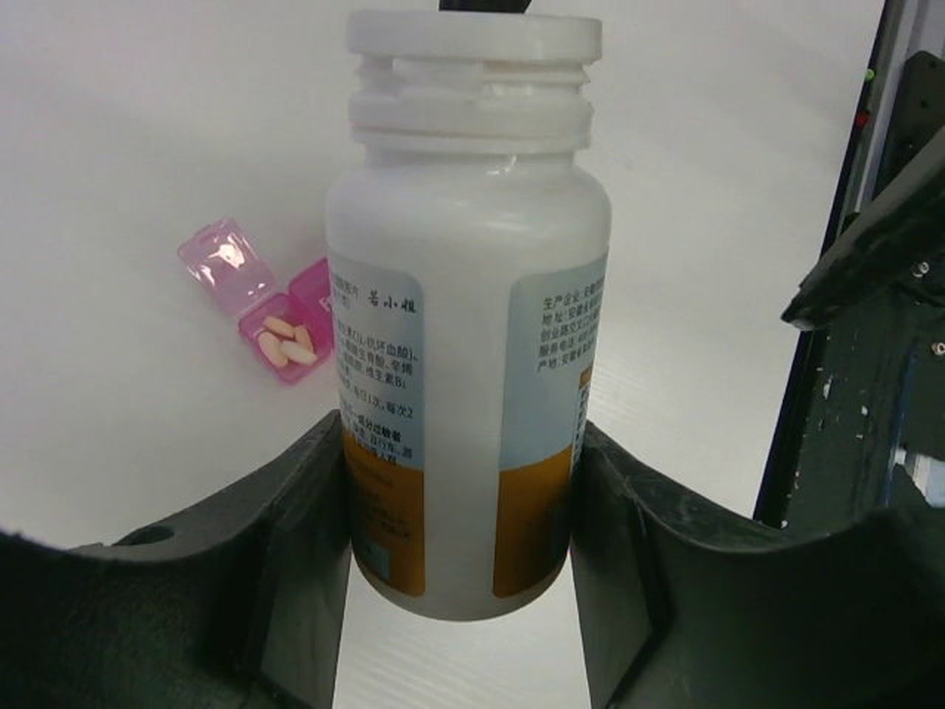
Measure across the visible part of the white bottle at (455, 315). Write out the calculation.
Physical size ≈ 4.5 cm
Endpoints: (334, 313), (596, 318)
Apparent size = √((596 − 334)² + (318 − 313)²) = 262 px
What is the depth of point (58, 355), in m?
0.264
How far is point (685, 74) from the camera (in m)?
0.387
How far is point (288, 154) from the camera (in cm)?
31.0
